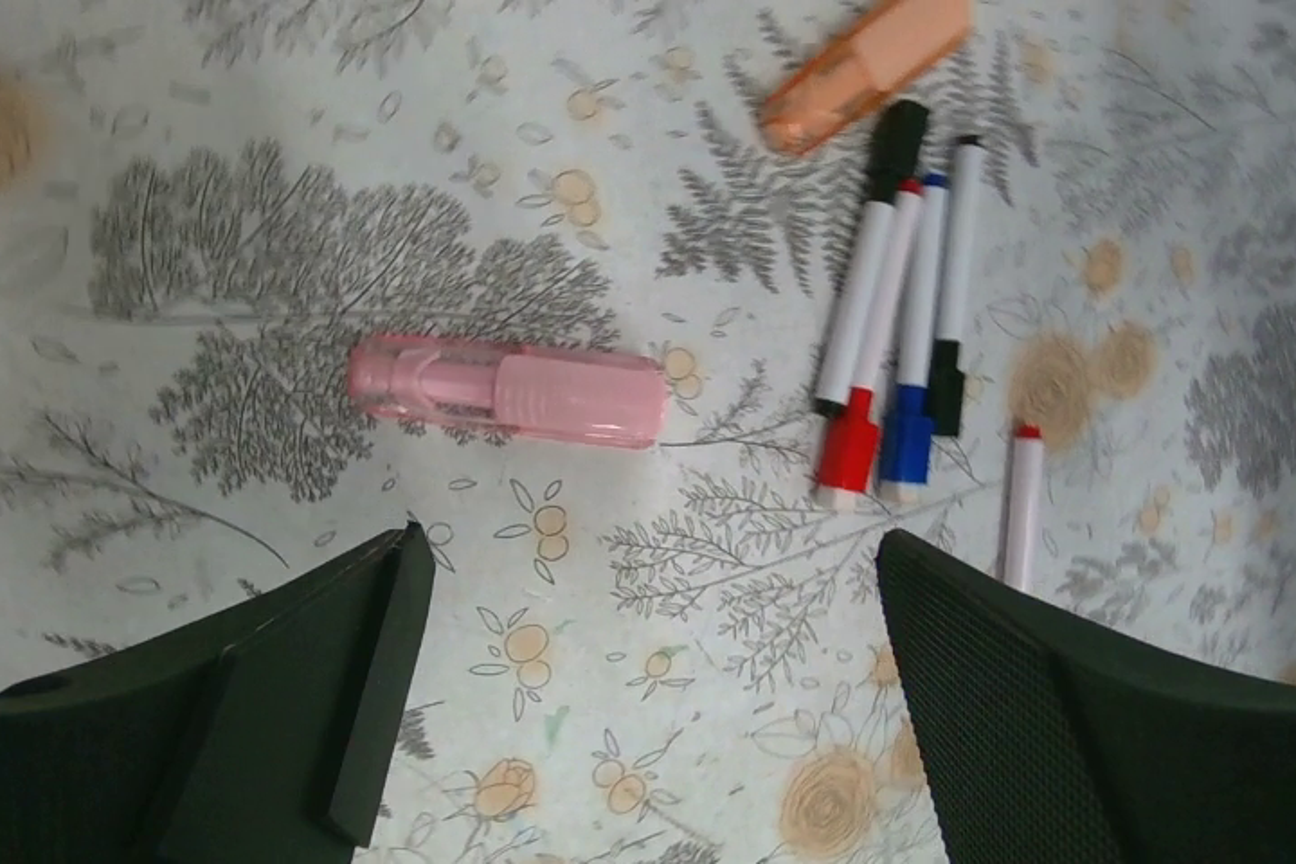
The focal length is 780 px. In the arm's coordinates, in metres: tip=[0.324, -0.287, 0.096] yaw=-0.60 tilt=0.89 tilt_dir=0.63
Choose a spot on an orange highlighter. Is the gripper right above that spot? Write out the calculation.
Orange highlighter: pixel (897, 58)
Spot straight below the gripper: (545, 491)
Offset right in the image: about 0.109 m
Offset up in the image: about 0.135 m
Image right, in the arm's axes = (cos(yaw), sin(yaw)) = (cos(-0.60), sin(-0.60)) = (0.825, -0.565)
Image up, in the arm's axes = (-sin(yaw), cos(yaw)) = (0.565, 0.825)
Move = offset right * image right + offset up * image up = 0.109 * (0.825, -0.565) + 0.135 * (0.565, 0.825) = (0.166, 0.050) m
Goal = tip + move = (0.324, -0.287) + (0.166, 0.050) = (0.490, -0.237) m
Distance to move = sqrt(0.166^2 + 0.050^2) = 0.173 m
Lined up (within 0.02 m)? 0.173 >= 0.02, so no
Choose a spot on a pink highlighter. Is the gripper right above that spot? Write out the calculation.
Pink highlighter: pixel (585, 396)
Spot straight below the gripper: (545, 491)
Offset right in the image: about 0.007 m
Offset up in the image: about 0.028 m
Image right, in the arm's axes = (cos(yaw), sin(yaw)) = (cos(-0.60), sin(-0.60)) = (0.825, -0.565)
Image up, in the arm's axes = (-sin(yaw), cos(yaw)) = (0.565, 0.825)
Move = offset right * image right + offset up * image up = 0.007 * (0.825, -0.565) + 0.028 * (0.565, 0.825) = (0.022, 0.019) m
Goal = tip + move = (0.324, -0.287) + (0.022, 0.019) = (0.346, -0.268) m
Distance to move = sqrt(0.022^2 + 0.019^2) = 0.029 m
Lined up (within 0.02 m)? 0.029 >= 0.02, so no
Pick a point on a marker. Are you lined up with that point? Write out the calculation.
Marker: pixel (945, 378)
Spot straight below the gripper: (545, 491)
Offset right in the image: about 0.134 m
Offset up in the image: about 0.035 m
Image right, in the arm's axes = (cos(yaw), sin(yaw)) = (cos(-0.60), sin(-0.60)) = (0.825, -0.565)
Image up, in the arm's axes = (-sin(yaw), cos(yaw)) = (0.565, 0.825)
Move = offset right * image right + offset up * image up = 0.134 * (0.825, -0.565) + 0.035 * (0.565, 0.825) = (0.130, -0.047) m
Goal = tip + move = (0.324, -0.287) + (0.130, -0.047) = (0.454, -0.334) m
Distance to move = sqrt(0.130^2 + (-0.047)^2) = 0.138 m
Lined up (within 0.02 m)? 0.138 >= 0.02, so no
